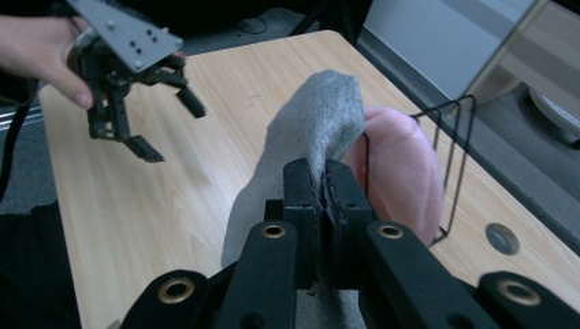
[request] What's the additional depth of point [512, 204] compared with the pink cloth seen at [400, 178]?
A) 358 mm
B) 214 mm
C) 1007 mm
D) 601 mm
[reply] B
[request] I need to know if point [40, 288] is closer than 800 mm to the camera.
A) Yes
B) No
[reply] A
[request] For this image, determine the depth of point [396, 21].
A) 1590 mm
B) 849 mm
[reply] A
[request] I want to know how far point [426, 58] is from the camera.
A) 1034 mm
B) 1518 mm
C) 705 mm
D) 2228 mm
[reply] B
